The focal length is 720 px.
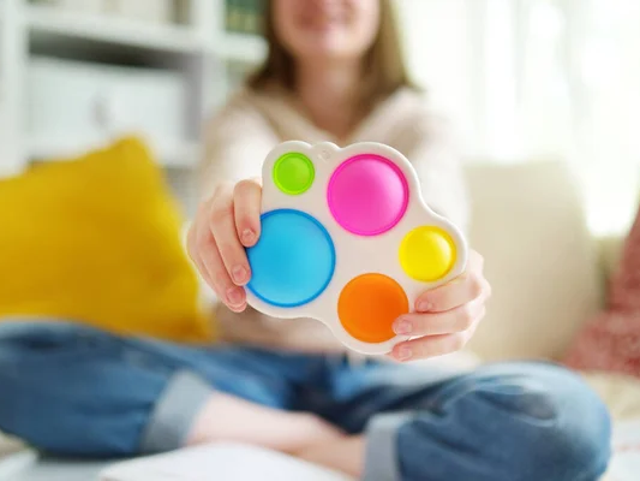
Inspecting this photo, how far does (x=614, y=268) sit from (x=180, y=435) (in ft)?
2.37

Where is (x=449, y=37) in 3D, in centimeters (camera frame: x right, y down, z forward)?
(32, -49, 174)

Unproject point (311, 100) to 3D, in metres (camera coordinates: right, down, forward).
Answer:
(-0.01, -0.21, 1.06)

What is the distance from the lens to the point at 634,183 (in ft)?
4.36

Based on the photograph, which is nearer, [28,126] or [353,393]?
[353,393]

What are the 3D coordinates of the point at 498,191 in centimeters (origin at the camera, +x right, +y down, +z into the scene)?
(29, -8, 116)

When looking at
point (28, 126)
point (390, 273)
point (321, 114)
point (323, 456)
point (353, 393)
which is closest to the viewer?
point (390, 273)

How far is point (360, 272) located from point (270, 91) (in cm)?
63

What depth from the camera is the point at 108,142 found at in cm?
149

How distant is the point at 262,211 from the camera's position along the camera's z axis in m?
0.50

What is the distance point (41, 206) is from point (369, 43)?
0.55 meters

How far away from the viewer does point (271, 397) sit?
84 cm

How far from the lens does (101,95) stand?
1487 mm

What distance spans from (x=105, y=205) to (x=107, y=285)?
13 centimetres

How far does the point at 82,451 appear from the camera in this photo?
72cm

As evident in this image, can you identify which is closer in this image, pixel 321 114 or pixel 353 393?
pixel 353 393

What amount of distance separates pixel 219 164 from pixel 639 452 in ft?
1.83

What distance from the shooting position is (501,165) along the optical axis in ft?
3.93

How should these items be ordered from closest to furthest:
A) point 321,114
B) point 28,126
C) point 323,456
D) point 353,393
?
point 323,456
point 353,393
point 321,114
point 28,126

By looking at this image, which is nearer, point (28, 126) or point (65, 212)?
point (65, 212)

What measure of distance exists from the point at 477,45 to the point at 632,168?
0.53 m

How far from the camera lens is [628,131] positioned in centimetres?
133

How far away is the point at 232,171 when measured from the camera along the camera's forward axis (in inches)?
33.0
